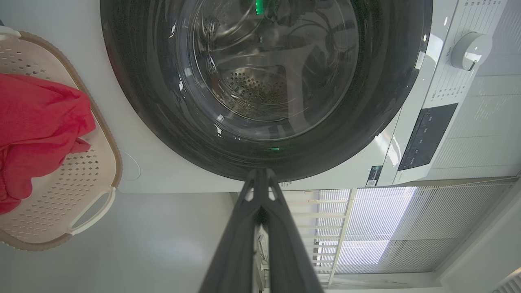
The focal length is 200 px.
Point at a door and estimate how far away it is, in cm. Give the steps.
Location: (134, 81)
Edges: (123, 90), (410, 90)
Apparent size = 410 - 123 = 287 px
Real size ~ 46.2 cm
Distance = focal length * real size / apparent size = 200 * 46.2 / 287 = 32.2 cm
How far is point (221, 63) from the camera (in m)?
0.356
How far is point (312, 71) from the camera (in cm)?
33.8
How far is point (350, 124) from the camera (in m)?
0.349
